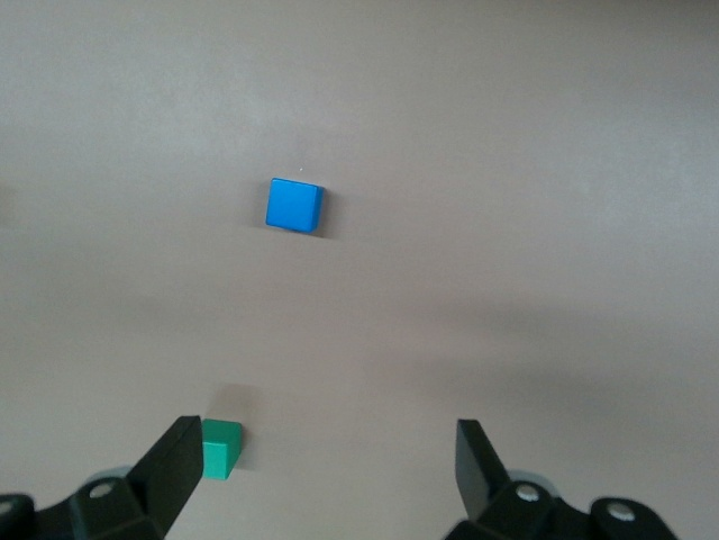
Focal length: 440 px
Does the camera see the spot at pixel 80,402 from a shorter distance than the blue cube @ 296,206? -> no
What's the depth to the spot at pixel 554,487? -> Estimated at 55.7 cm.
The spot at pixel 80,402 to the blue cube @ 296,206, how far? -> Close to 39.8 cm.
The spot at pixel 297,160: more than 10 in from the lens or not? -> yes
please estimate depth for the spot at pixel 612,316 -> 51.3 cm, roughly.
